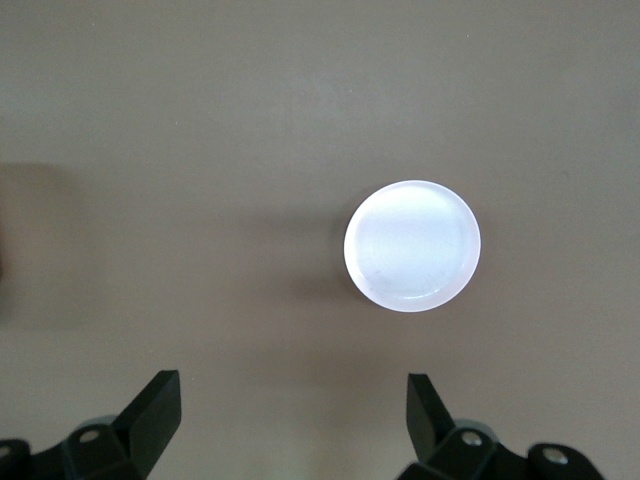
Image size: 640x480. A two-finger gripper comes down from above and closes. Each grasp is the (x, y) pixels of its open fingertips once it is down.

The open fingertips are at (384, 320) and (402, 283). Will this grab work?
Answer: Yes

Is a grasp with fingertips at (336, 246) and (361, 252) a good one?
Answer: Yes

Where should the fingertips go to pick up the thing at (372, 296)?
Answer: [[415, 200], [428, 168]]

